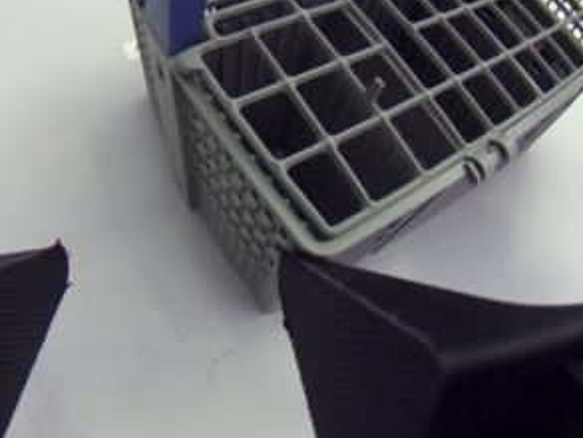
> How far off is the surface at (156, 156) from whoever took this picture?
0.230m
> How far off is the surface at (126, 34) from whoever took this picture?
0.256m
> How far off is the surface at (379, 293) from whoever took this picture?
0.068m
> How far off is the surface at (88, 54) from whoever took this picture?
0.246m
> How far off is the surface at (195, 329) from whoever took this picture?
0.203m
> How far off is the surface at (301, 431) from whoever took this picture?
0.194m
